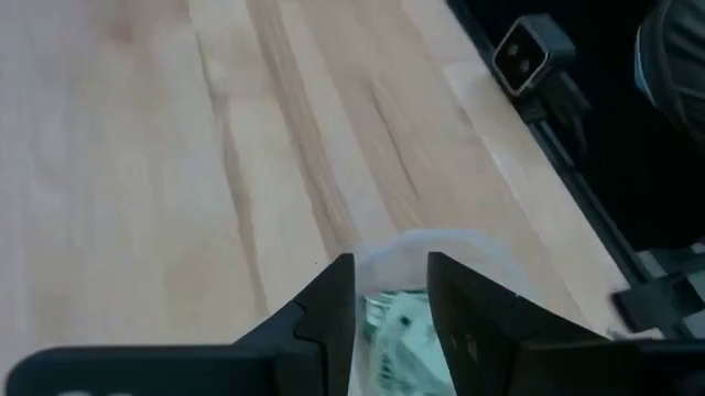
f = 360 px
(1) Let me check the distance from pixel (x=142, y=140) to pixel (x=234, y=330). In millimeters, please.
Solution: 145 mm
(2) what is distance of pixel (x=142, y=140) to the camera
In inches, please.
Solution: 9.6 in
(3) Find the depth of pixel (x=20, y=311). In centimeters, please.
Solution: 18.8 cm
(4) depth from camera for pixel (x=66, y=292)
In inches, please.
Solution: 7.7 in
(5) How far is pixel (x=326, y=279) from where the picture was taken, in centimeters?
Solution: 8.5 cm
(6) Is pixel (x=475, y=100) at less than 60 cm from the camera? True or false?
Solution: true
